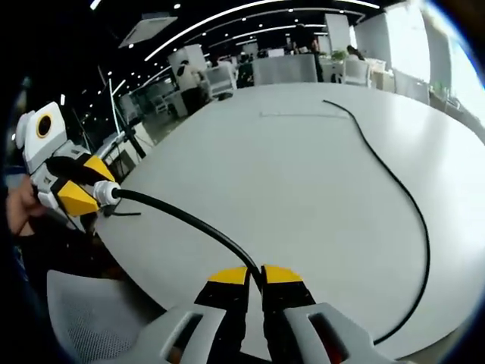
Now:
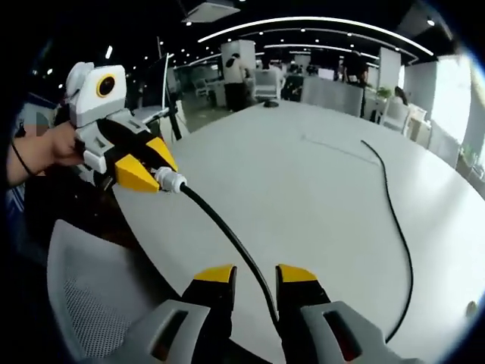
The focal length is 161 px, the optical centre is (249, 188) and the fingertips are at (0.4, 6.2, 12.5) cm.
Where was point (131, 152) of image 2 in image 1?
[71, 178]
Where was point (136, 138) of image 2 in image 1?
[76, 163]
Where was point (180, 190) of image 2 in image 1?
[117, 197]
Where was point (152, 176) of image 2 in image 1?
[90, 194]
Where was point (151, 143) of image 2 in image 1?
[88, 163]
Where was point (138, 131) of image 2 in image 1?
[77, 156]
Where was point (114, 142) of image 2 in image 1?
[58, 175]
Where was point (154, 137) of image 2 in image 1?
[91, 156]
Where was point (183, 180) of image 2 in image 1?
[115, 185]
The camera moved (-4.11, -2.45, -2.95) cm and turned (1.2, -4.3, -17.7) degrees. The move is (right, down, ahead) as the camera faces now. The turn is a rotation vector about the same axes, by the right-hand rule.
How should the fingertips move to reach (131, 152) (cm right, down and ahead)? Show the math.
In image 1: (71, 178)
Lens distortion: too large to triangulate
Depth by eye ≈ 14.6 cm
Right of the camera ≈ -13.7 cm
Down from the camera ≈ -4.2 cm
Offset = (right, down, depth) − fingertips = (-13.7, -4.2, 14.6) − (0.4, 6.2, 12.5) = (-14.1, -10.4, 2.1) cm
Between the fingers? no
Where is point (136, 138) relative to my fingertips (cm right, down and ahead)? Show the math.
In image 1: (76, 163)
Lens distortion: too large to triangulate
Depth by eye ≈ 13.8 cm
Right of the camera ≈ -12.4 cm
Down from the camera ≈ -5.5 cm
Offset = (right, down, depth) − fingertips = (-12.4, -5.5, 13.8) − (0.4, 6.2, 12.5) = (-12.8, -11.7, 1.3) cm
Between the fingers? no
